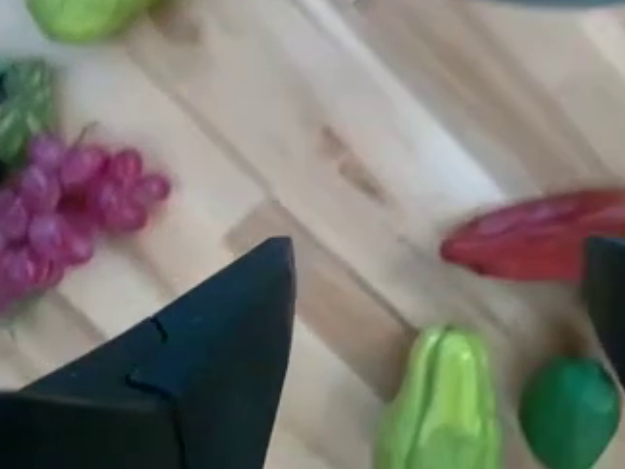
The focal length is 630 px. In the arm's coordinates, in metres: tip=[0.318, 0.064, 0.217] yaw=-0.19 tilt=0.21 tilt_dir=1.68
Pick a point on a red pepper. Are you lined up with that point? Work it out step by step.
Red pepper: at (516, 242)
Spot straight below the gripper: (431, 119)
Error right in the image ≈ 0.043 m
Error up in the image ≈ -0.060 m
Image right, in the arm's axes = (cos(yaw), sin(yaw)) = (cos(-0.19), sin(-0.19)) = (0.982, -0.189)
Image up, in the arm's axes = (-sin(yaw), cos(yaw)) = (0.189, 0.982)
Move = error right × image right + error up × image up = 0.043 × (0.982, -0.189) + (-0.060) × (0.189, 0.982) = (0.031, -0.067) m
Goal = tip + move = (0.318, 0.064) + (0.031, -0.067) = (0.349, -0.003) m
Distance to move = √(0.031² + (-0.067)²) = 0.074 m
Lined up (within 0.02 m)? 0.074 ≥ 0.02, so no
